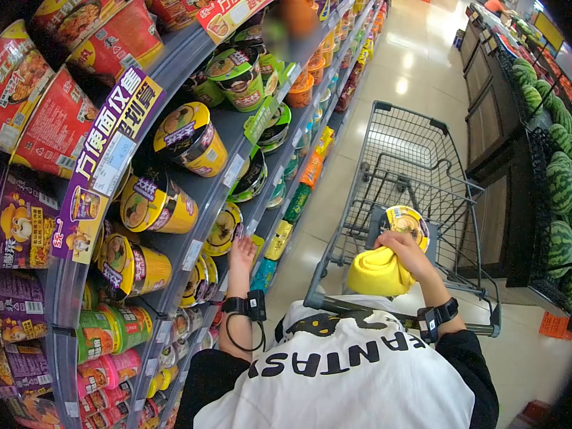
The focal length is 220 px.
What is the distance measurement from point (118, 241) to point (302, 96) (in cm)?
75.1

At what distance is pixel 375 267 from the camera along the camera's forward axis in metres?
0.331

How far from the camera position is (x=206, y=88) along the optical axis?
44.3cm

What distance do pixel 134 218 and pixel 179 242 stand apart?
0.133 metres

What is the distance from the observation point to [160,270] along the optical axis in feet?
1.237

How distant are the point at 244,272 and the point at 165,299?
7.92 inches

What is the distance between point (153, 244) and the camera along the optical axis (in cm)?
45.3

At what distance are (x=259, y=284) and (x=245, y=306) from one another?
0.652 metres

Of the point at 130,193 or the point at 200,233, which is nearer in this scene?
the point at 130,193

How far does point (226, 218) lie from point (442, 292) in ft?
1.909

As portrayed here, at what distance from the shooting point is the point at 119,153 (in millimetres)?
201

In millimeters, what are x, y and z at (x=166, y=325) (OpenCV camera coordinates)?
(-283, 264, 416)

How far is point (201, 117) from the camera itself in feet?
1.097

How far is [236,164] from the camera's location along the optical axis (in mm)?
482

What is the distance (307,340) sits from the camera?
0.261 meters

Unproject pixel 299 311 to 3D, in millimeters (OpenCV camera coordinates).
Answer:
(34, 235, 499)

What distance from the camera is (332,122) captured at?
131.7cm

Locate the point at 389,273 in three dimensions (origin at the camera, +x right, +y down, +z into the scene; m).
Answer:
(0.179, 0.102, 0.339)

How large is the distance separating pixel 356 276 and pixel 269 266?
2.568 feet

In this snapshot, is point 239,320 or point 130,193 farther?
point 239,320
